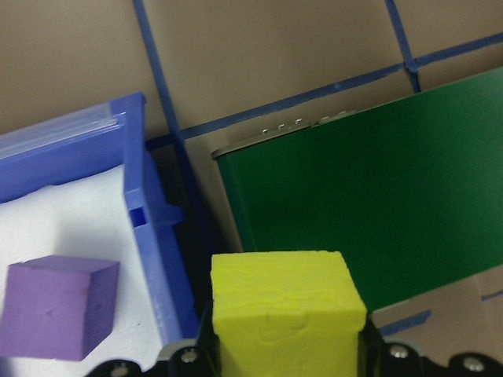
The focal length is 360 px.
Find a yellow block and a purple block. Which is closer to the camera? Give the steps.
Yellow block: pixel (288, 308), depth ≈ 12.5 cm
Purple block: pixel (60, 298), depth ≈ 24.6 cm
Depths: 12.5 < 24.6
Answer: yellow block
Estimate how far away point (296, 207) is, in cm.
27.8
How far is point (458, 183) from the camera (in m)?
0.281
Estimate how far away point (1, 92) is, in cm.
35.0
